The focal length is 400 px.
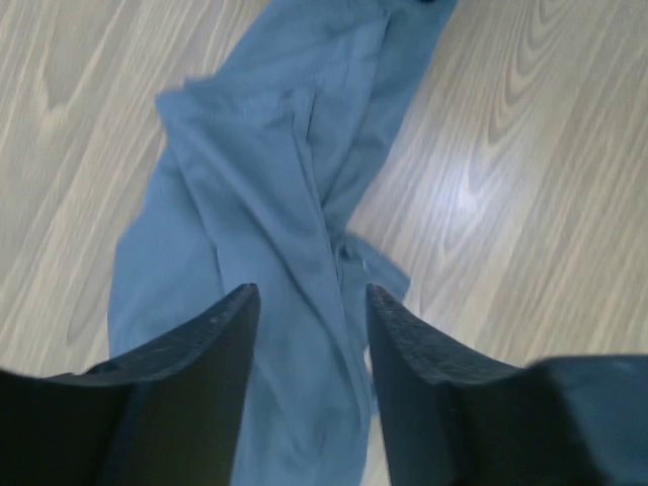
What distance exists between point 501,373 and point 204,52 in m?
0.27

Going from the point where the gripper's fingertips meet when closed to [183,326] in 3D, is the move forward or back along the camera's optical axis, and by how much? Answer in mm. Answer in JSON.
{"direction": "back", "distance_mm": 48}

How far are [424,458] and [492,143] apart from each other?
0.816ft

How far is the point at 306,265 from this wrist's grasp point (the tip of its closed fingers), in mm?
106

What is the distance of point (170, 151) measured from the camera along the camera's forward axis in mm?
259

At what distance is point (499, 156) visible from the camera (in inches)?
10.67

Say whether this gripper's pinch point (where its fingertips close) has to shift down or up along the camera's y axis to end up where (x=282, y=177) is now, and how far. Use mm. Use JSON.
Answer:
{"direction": "up", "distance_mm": 63}

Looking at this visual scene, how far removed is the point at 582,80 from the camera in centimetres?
27.1

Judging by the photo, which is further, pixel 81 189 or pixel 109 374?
pixel 81 189

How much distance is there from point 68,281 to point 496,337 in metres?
0.29

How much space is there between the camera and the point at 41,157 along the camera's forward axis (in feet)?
0.84

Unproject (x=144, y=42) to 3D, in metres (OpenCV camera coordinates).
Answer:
(-0.120, -0.136, 0.258)

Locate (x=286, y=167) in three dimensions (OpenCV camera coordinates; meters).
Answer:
(-0.027, -0.054, 0.264)

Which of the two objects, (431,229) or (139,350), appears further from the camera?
(431,229)

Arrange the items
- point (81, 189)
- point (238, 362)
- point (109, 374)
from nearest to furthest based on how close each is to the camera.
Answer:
point (109, 374) → point (238, 362) → point (81, 189)

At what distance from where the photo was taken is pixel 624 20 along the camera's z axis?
0.27m

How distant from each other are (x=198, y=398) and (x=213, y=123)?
0.21 m

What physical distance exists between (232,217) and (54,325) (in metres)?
0.14

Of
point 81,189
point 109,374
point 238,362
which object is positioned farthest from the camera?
point 81,189

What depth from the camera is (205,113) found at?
0.25 meters

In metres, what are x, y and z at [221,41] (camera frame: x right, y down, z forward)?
(-0.070, -0.138, 0.260)

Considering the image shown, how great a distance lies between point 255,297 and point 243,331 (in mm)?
23

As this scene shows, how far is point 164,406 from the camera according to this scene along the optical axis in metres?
0.07

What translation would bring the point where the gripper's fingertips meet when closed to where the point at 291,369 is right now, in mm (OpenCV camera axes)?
(-16, 58, 93)

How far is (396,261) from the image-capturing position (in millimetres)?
271

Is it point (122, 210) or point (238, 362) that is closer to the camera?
point (238, 362)

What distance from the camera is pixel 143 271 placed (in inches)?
10.31
